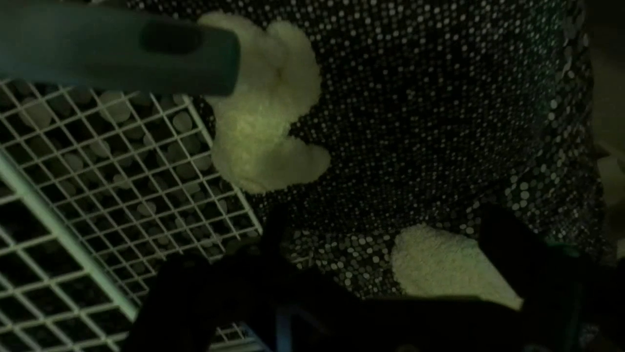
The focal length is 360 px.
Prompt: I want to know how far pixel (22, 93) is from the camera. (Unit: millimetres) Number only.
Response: 359

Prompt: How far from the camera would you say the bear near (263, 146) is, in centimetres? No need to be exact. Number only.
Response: 33

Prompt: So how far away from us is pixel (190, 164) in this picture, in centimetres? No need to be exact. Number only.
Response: 39

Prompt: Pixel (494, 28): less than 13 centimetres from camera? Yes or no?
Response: no

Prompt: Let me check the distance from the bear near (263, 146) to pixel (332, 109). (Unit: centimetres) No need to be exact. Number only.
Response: 8

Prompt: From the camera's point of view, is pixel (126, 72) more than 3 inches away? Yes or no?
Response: yes

